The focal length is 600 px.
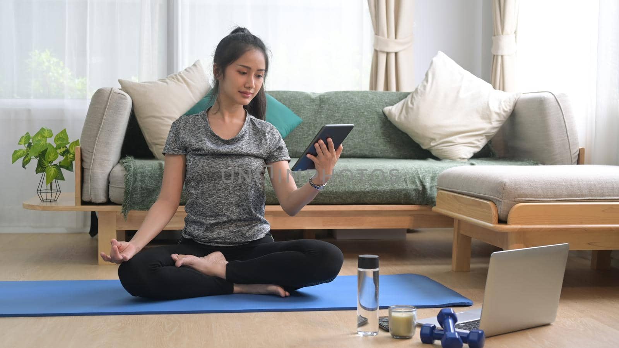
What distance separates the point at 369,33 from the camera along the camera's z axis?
148 inches

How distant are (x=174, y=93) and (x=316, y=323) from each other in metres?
1.59

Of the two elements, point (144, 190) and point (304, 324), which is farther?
point (144, 190)

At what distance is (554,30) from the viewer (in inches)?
123

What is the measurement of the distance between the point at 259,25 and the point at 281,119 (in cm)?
91

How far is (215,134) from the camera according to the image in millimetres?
1947

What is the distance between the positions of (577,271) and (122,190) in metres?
1.89

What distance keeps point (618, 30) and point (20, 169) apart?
3179mm

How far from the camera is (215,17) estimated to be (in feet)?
11.9

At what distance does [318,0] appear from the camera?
3703 mm

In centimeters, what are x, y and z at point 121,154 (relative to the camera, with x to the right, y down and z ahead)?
(-91, -10, 289)

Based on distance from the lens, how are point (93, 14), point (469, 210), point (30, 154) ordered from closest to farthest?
point (469, 210) → point (30, 154) → point (93, 14)

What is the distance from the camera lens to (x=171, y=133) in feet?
6.44

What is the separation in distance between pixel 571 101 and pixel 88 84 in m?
2.63

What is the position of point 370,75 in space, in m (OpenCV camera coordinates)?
(0.38, -0.62, 3.74)

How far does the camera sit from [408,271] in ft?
7.91

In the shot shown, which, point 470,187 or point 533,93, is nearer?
point 470,187

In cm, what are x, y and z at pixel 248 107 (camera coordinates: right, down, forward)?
(-21, -23, 207)

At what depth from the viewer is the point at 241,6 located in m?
3.63

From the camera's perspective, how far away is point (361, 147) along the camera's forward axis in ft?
10.3

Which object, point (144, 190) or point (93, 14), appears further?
point (93, 14)

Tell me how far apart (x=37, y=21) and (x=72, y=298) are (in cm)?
217

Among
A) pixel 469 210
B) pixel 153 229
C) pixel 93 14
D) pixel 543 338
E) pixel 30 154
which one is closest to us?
pixel 543 338
